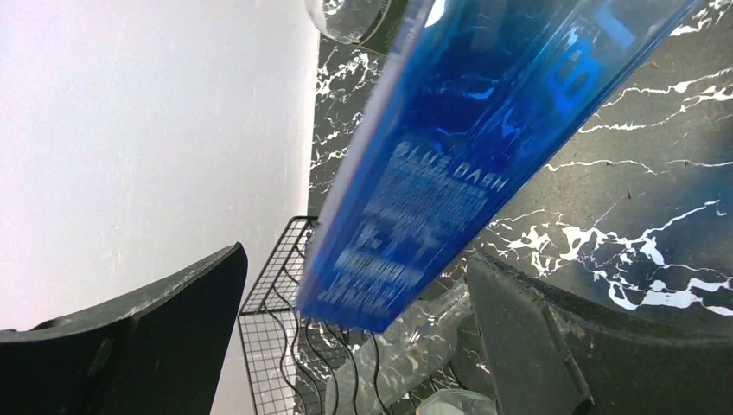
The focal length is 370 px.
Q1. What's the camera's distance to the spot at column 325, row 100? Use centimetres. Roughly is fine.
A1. Close to 65 centimetres.

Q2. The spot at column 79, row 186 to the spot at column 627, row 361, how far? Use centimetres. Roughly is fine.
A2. Looks like 63 centimetres.

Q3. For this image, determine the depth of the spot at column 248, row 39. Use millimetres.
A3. It's roughly 644 millimetres from the lens.

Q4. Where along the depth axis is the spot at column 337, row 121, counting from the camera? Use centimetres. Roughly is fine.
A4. Roughly 61 centimetres.

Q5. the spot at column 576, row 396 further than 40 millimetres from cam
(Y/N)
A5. Y

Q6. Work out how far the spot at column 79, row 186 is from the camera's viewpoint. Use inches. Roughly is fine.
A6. 20 inches.

